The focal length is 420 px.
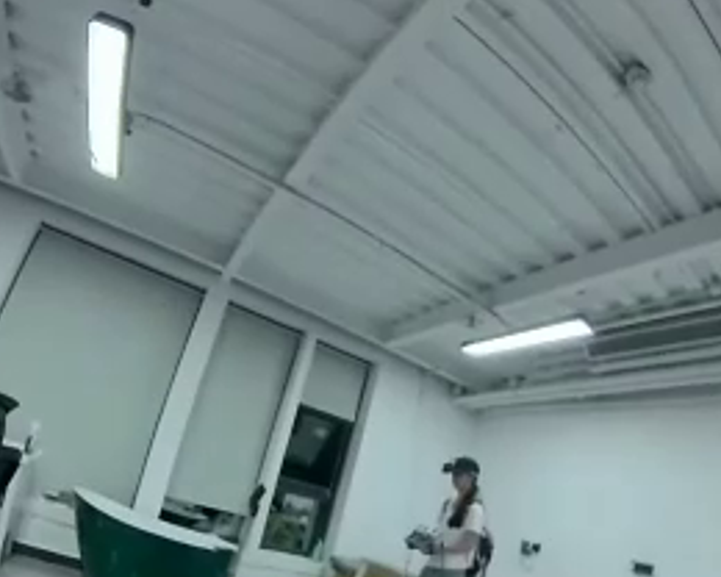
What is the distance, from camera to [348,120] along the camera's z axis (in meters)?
1.950

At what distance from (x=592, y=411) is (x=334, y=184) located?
304.3 cm

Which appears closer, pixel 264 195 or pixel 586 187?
pixel 586 187

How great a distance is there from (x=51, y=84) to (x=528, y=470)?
497.5 centimetres

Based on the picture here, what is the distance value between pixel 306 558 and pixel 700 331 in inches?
147.36

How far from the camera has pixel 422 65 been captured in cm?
181.9

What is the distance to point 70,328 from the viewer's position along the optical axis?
305.2cm

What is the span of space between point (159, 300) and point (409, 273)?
7.073ft

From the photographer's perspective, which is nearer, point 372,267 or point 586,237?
point 586,237

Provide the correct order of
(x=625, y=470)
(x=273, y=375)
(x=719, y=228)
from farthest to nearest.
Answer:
(x=273, y=375) → (x=625, y=470) → (x=719, y=228)

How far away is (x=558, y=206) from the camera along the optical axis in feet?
7.563

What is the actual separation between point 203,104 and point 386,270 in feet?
5.916

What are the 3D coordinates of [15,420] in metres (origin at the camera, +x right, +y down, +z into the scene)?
(-2.706, 0.871, 2.594)

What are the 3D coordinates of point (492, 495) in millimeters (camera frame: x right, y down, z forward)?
(1433, 2157, 3945)

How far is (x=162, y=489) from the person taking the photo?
2.901 metres

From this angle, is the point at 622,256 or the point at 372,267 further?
the point at 372,267

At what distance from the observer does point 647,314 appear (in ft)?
8.750

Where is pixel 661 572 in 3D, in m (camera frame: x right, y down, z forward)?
(2.319, 2.003, 2.229)

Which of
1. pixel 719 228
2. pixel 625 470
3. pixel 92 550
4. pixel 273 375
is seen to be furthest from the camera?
pixel 273 375

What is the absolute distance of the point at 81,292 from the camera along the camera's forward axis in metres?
3.186

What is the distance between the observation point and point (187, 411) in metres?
3.227

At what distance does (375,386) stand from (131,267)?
2612 millimetres

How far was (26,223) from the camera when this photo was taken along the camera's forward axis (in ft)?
10.030
